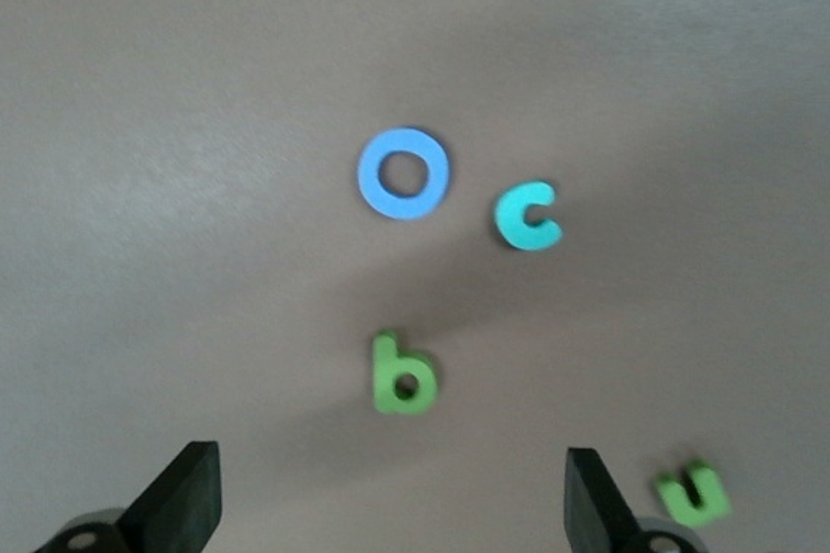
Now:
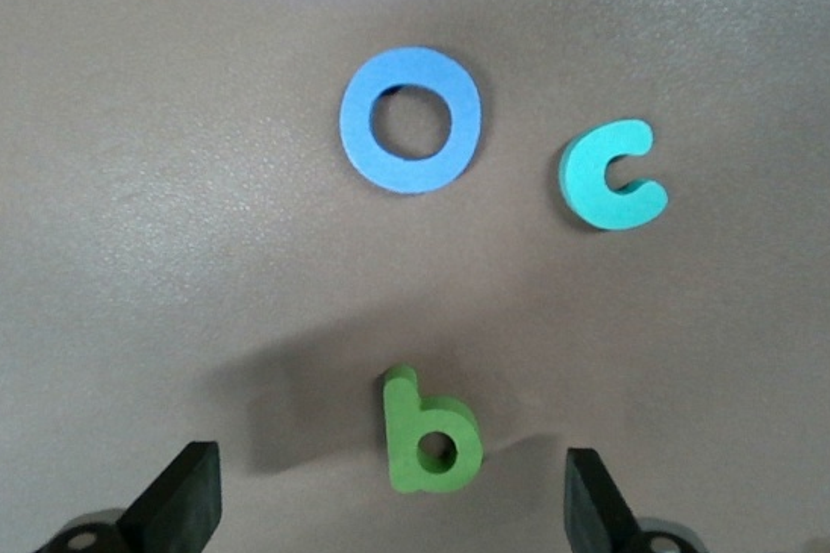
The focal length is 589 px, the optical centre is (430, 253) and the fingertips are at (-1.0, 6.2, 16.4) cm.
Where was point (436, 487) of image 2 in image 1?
[405, 410]
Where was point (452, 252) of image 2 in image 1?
[424, 256]
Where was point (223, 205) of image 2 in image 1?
[275, 217]
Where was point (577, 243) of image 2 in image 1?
[504, 256]
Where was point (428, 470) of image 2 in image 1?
[400, 398]
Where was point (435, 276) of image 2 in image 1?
[412, 271]
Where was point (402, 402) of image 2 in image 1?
[385, 351]
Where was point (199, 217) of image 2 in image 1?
[260, 224]
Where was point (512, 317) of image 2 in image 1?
[460, 300]
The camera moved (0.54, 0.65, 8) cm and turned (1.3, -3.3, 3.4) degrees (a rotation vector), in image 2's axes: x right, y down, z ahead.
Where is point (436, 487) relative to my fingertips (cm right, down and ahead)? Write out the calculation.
In image 1: (405, 410)
Lens distortion: small
Corrected for the turn = (405, 410) rotated by (-1.3, 3.3, -3.4) degrees = (449, 425)
Parallax in y = 425 - 487 = -62 px
Pixels from centre = 425 - 253 = 172 px
Depth = (focal length * move down - pixels from centre * move ahead) / parallax = (589 * 0.65 - 172 * 8) / (-62) = (382.85 - 1376) / (-62) = -993.15 / (-62) = 16.0 cm
Right of the camera = (x - centre x) * depth / focal length = (436 - 430) * 16.0 / 589 = 0.2 cm
Down from the camera = (y - centre y) * depth / focal length = (487 - 253) * 16.0 / 589 = 6.4 cm
From the fingertips = (right, down, depth) - fingertips = (0.2, 6.4, 16.0) - (-1.0, 6.2, 16.4) = (1.2, 0.2, -0.4) cm
Would the fingertips close on that exact spot? yes
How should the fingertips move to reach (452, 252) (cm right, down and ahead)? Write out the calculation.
In image 1: (424, 256)
Lens distortion: small
Corrected for the turn = (424, 256) rotated by (-1.3, 3.3, -3.4) degrees = (459, 269)
Parallax in y = 269 - 252 = 17 px
Pixels from centre = 269 - 253 = 16 px
Depth = (focal length * move down - pixels from centre * move ahead) / parallax = (589 * 0.65 - 16 * 8) / 17 = (382.85 - 128) / 17 = 254.85 / 17 = 15.0 cm
Right of the camera = (x - centre x) * depth / focal length = (452 - 430) * 15.0 / 589 = 0.6 cm
Down from the camera = (y - centre y) * depth / focal length = (252 - 253) * 15.0 / 589 = 0.0 cm
From the fingertips = (right, down, depth) - fingertips = (0.6, 0.0, 15.0) - (-1.0, 6.2, 16.4) = (1.6, -6.2, -1.4) cm
Would the fingertips close on that exact spot? no
